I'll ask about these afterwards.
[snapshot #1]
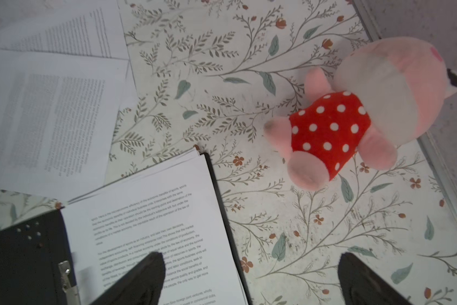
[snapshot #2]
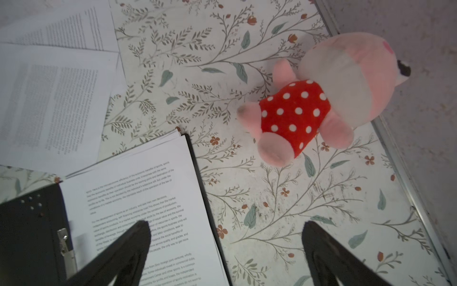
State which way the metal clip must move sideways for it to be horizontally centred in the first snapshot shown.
Right.

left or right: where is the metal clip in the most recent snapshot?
Left.

